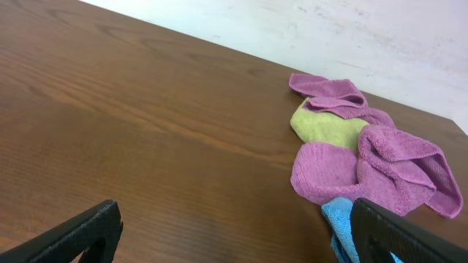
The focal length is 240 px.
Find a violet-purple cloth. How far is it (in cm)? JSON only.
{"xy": [397, 174], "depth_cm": 31.1}
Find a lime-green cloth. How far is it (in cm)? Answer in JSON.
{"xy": [322, 127], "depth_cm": 37.9}
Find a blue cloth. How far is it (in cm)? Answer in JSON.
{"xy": [335, 209], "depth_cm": 24.2}
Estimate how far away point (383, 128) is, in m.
0.325
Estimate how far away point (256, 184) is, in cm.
29.9
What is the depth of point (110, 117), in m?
0.318
